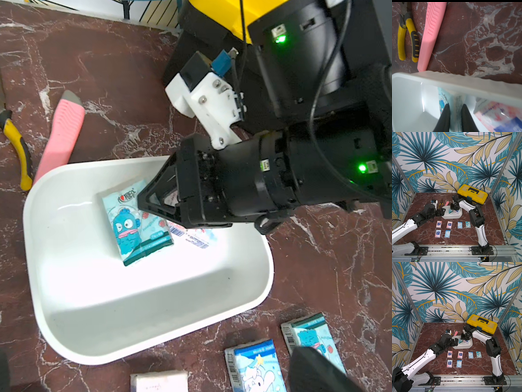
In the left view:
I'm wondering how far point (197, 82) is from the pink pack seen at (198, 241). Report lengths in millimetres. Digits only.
174
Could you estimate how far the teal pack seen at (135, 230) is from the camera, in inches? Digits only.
12.2
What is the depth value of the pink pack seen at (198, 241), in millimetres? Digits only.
362
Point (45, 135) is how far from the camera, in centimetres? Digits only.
33.5
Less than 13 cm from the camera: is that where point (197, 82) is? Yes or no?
No.
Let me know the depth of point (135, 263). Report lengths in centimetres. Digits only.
32.8
